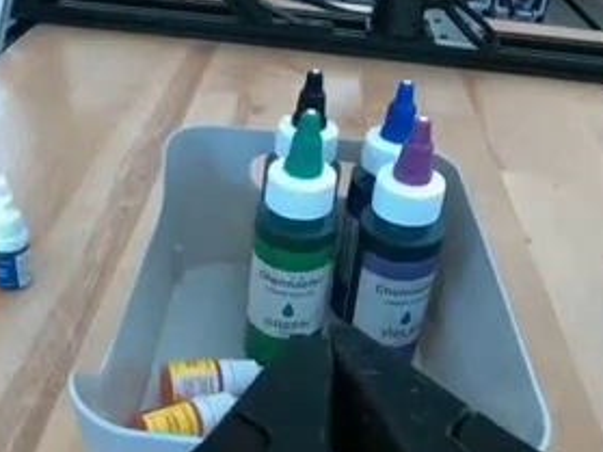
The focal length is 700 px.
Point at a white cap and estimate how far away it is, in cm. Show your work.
Location: (7, 219)
Edges: (9, 195), (9, 251)
Span in pixels = 251 - 195 = 56 px
True span ≈ 2.8 cm
Depth = focal length × true span / span in pixels = 700 × 2.8 / 56 = 35.0 cm
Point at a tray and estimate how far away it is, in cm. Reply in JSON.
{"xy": [184, 306], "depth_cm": 35.1}
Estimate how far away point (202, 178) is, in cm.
35.2
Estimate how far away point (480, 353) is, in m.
0.26
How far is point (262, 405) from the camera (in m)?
0.08
